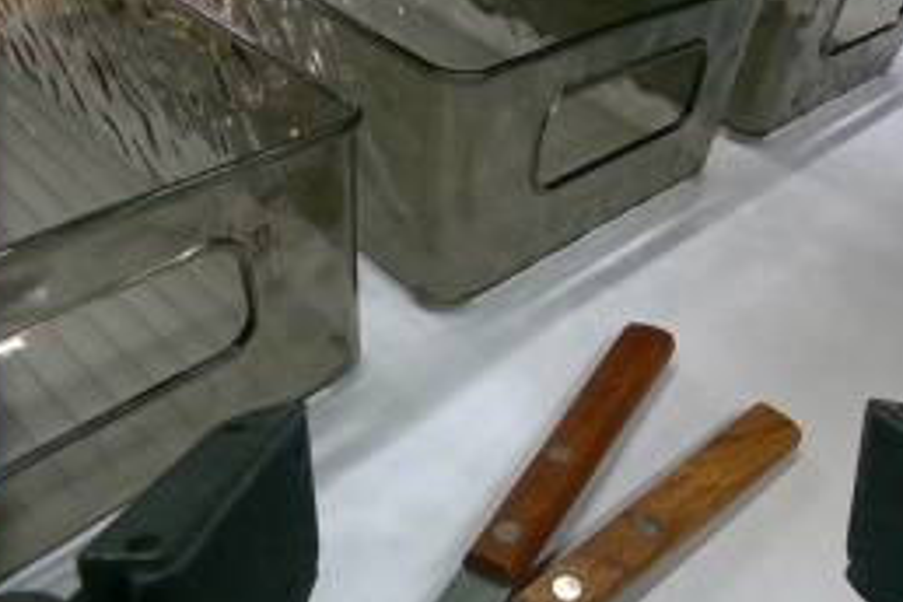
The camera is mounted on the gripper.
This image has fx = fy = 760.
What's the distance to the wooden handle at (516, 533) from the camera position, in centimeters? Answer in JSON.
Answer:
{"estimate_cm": 17}
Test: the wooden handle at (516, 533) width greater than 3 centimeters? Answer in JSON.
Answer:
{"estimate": false}
